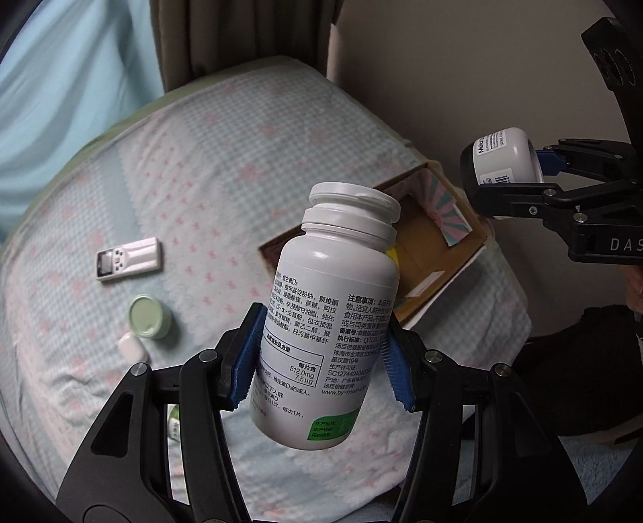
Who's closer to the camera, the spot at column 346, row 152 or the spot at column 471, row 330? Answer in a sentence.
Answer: Between the spot at column 346, row 152 and the spot at column 471, row 330, the one closer to the camera is the spot at column 471, row 330.
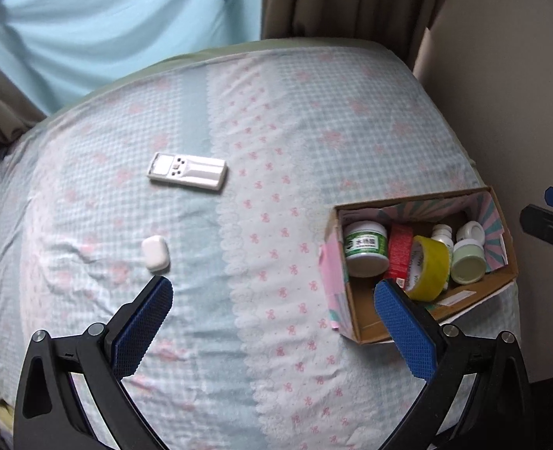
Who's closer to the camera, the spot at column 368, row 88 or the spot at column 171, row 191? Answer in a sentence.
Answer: Between the spot at column 368, row 88 and the spot at column 171, row 191, the one closer to the camera is the spot at column 171, row 191.
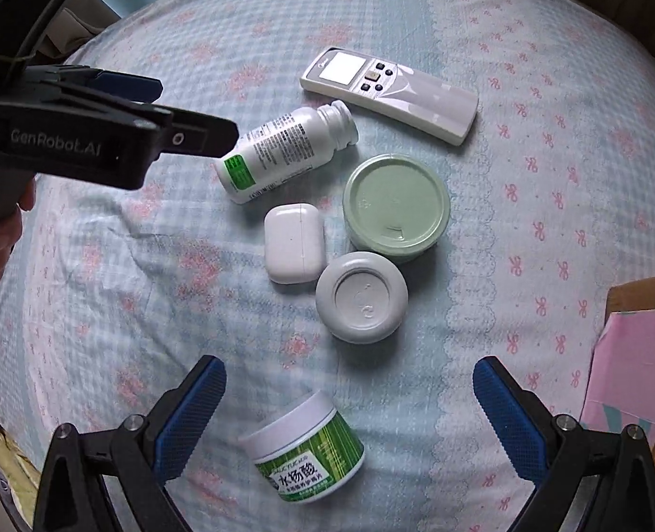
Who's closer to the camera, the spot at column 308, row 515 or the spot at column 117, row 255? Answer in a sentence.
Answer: Between the spot at column 308, row 515 and the spot at column 117, row 255, the one closer to the camera is the spot at column 308, row 515.
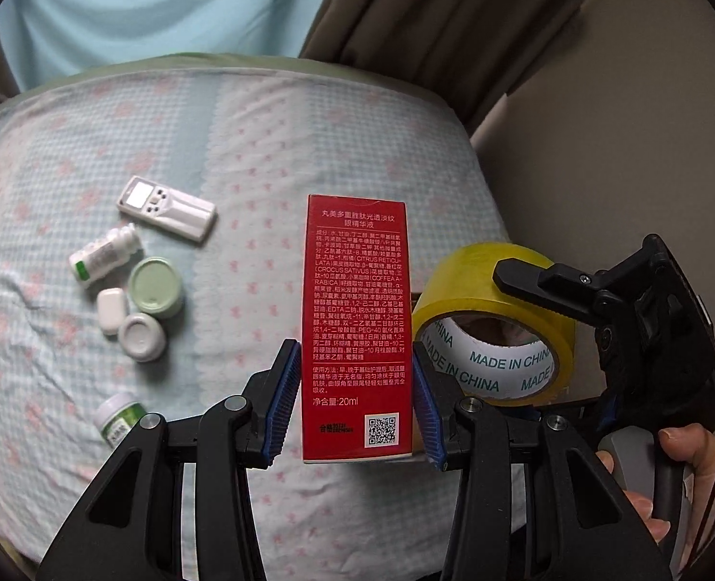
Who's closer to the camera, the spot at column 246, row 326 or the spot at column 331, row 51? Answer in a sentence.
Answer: Between the spot at column 246, row 326 and the spot at column 331, row 51, the one closer to the camera is the spot at column 246, row 326.
